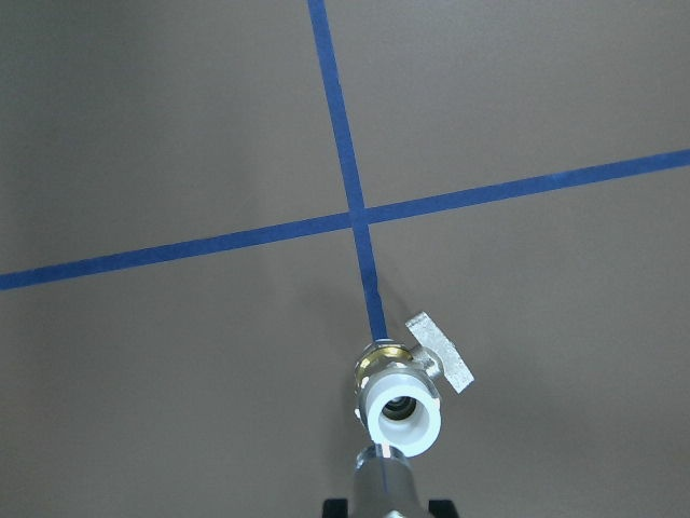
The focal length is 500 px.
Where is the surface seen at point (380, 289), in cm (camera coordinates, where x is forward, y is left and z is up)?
(31.1, -2.2, -2.0)

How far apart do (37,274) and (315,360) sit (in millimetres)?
183

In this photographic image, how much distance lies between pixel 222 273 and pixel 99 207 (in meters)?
0.09

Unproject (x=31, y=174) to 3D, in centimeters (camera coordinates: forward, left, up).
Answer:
(30.8, 19.5, 5.2)

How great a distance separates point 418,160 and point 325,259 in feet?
0.28

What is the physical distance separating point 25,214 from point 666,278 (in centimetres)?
40.3

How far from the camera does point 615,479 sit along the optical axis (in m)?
0.32

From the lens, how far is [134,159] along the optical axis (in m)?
0.31

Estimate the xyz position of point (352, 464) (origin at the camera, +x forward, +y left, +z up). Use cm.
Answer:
(32.0, -0.4, -13.3)

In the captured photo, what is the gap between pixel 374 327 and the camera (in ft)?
1.03

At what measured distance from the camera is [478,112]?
0.30m

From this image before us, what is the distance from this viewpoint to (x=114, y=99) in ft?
1.00

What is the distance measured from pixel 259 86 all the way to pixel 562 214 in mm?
201

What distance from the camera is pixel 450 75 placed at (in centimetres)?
30.1

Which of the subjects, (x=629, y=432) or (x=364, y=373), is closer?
(x=364, y=373)

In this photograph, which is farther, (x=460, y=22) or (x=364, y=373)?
(x=460, y=22)

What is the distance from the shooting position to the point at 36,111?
30.5 centimetres

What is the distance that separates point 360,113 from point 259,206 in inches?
3.31

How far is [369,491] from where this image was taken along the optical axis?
151 millimetres

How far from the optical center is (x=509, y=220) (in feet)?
1.01
